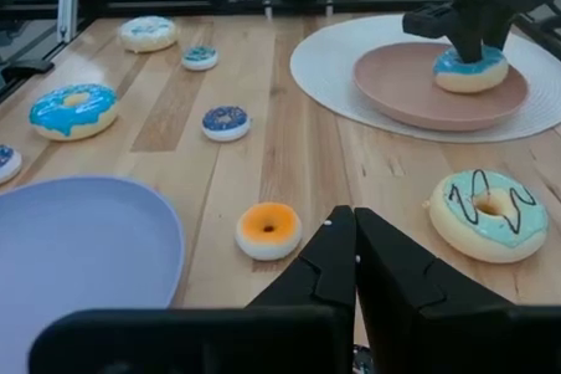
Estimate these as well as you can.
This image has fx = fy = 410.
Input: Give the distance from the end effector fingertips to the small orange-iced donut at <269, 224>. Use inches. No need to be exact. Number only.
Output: 8
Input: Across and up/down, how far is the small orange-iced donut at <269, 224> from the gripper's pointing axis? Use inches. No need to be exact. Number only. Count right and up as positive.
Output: [-2, -4]
